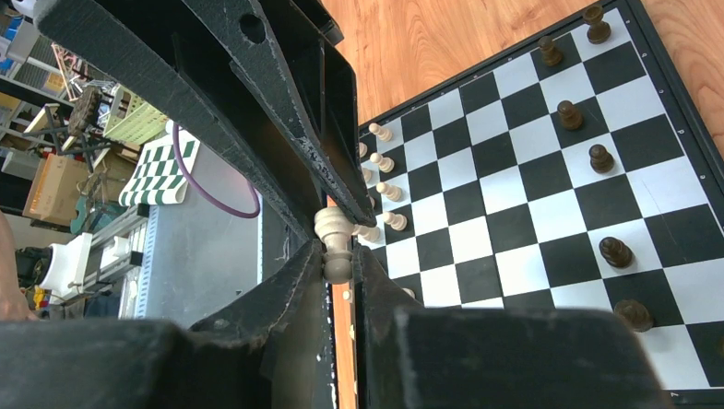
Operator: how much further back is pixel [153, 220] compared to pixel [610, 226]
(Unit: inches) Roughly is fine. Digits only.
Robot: 21
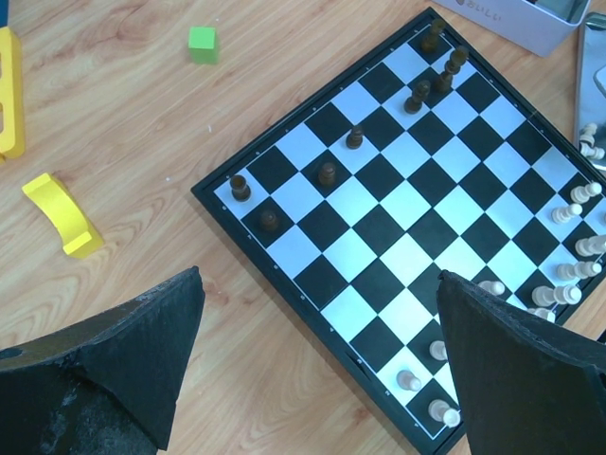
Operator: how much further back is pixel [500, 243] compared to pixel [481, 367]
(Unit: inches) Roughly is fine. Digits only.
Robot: 10
